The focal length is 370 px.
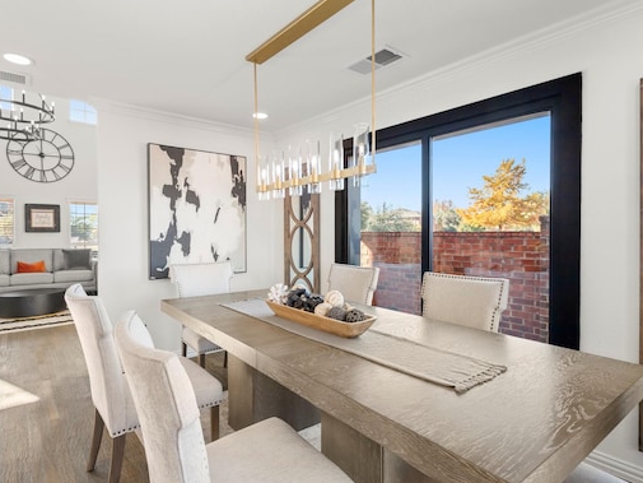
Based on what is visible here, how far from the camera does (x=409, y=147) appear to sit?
3.32m

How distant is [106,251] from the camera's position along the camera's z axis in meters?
3.44

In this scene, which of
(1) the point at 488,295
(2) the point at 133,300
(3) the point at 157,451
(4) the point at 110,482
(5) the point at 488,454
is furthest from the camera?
(2) the point at 133,300

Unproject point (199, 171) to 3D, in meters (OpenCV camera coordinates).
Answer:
(-1.32, -0.75, 3.98)

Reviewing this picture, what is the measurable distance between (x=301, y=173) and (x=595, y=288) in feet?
5.87

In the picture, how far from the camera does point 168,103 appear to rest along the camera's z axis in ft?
11.4

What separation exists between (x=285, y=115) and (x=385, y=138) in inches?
45.8

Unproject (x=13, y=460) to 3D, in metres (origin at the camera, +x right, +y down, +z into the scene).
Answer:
(-1.72, 1.22, 2.03)

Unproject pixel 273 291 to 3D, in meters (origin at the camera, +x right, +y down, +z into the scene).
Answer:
(-0.30, 0.31, 2.29)

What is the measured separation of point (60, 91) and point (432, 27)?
3013mm

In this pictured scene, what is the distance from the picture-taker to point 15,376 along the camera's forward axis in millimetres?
3217

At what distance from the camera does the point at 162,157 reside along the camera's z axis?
12.2ft

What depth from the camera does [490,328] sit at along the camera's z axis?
6.59ft

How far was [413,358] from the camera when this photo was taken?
1453 millimetres

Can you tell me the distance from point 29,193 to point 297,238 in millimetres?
6159

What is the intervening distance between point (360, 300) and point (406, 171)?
1.33 metres

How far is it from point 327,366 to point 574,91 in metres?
2.10

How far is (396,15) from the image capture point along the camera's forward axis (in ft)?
6.78

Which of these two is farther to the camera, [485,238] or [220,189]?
[220,189]

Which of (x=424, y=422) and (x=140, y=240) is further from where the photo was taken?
(x=140, y=240)

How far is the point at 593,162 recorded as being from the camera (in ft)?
6.98

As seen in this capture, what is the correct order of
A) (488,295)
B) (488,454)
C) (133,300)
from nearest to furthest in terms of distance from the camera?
(488,454)
(488,295)
(133,300)

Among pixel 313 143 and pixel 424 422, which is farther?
pixel 313 143
